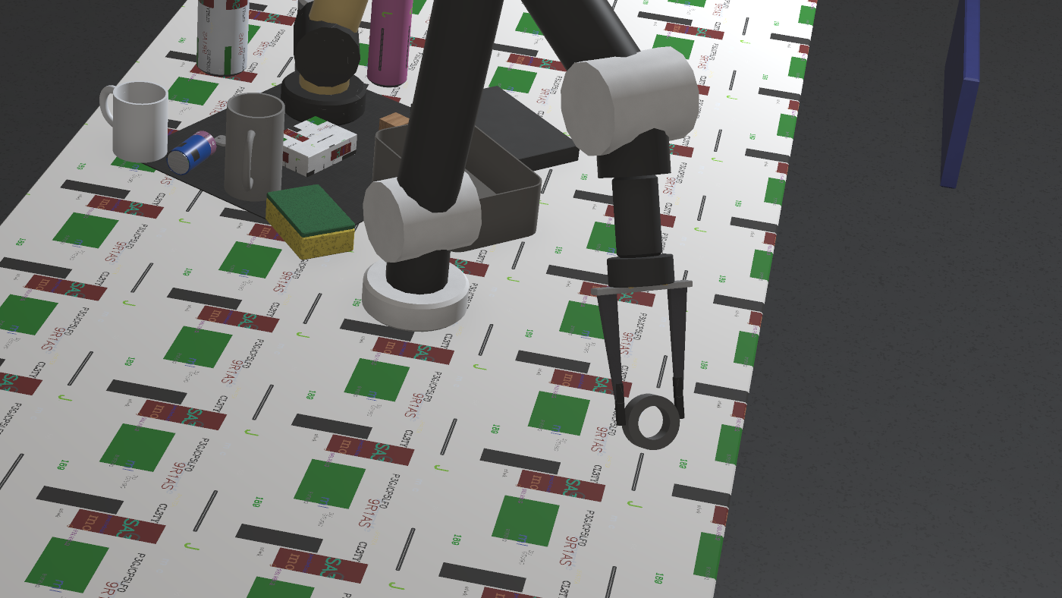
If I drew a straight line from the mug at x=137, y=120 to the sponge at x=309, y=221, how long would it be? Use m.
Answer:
0.28
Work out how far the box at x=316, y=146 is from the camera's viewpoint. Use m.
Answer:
2.68
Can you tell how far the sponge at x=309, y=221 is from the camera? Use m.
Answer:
2.50
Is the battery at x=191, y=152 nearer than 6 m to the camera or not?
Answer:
Yep
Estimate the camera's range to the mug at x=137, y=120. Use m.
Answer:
2.63
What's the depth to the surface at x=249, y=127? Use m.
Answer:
2.55
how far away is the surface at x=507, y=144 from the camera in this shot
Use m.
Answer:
2.75
